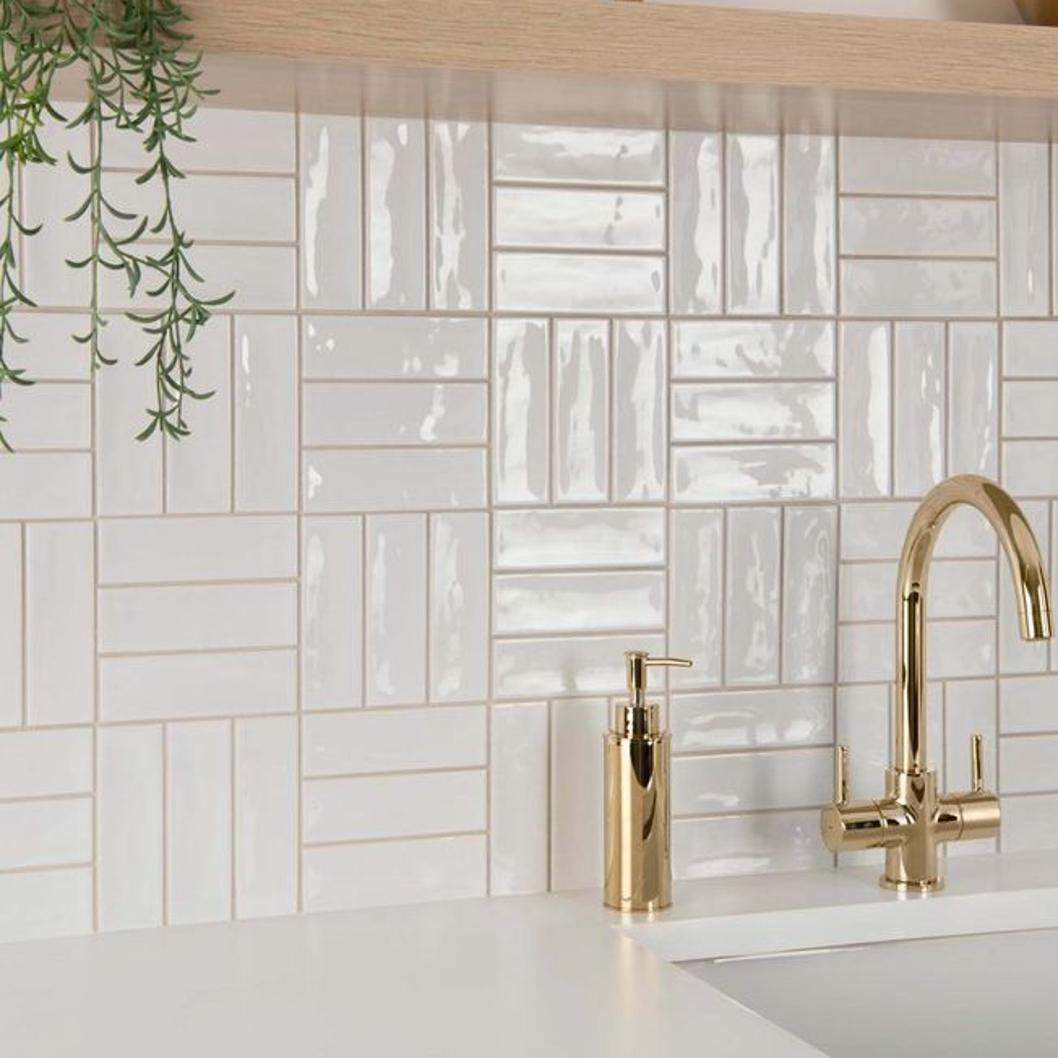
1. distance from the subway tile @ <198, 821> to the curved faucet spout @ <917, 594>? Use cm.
~56 cm
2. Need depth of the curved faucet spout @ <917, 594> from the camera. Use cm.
~194 cm
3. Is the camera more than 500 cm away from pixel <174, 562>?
No
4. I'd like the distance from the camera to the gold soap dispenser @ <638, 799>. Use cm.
~189 cm
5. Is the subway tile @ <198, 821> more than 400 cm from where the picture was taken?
No
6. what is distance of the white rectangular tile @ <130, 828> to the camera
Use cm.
~188 cm
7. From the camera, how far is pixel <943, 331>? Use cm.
~205 cm
